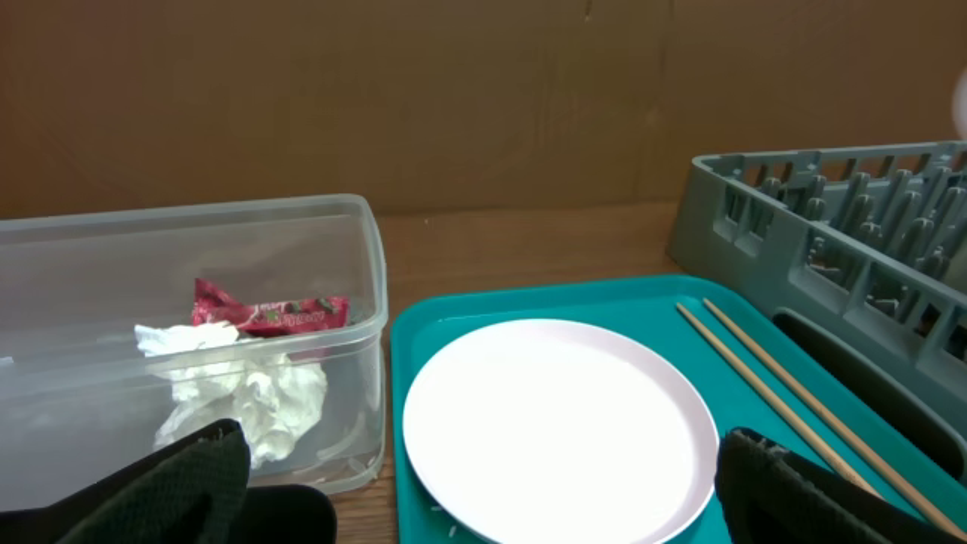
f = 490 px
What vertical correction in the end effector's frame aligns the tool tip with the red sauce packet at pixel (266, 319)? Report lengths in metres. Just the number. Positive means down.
0.107
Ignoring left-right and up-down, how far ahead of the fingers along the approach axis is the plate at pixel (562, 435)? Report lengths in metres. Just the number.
0.157
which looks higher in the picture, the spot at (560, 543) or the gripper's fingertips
the gripper's fingertips
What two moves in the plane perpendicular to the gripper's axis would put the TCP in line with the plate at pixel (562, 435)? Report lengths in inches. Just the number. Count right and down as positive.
(1.9, 5.9)
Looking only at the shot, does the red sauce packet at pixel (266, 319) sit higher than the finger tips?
yes
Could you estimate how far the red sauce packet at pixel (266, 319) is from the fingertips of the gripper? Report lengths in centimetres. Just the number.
29.0
